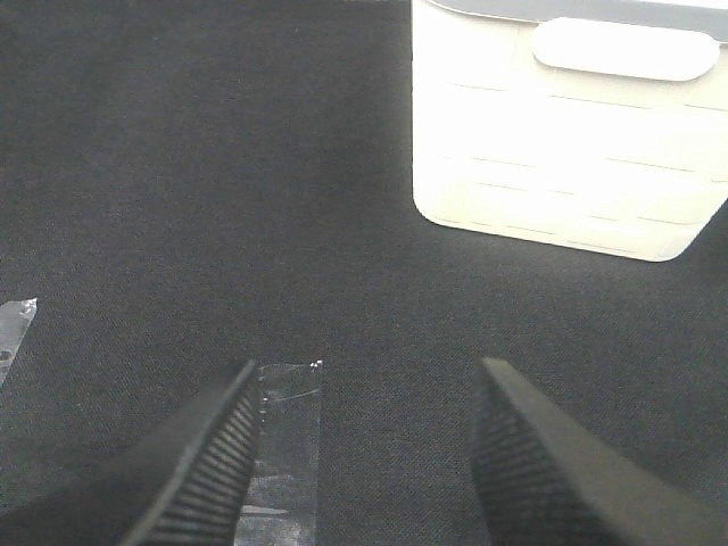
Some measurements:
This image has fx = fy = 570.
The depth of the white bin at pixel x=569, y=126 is 35.9 cm.
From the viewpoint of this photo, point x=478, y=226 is 45.9 cm away.
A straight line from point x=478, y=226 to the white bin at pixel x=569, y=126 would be 12.1 cm long.
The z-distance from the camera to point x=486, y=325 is 41.1 cm.
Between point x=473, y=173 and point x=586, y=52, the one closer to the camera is point x=586, y=52.
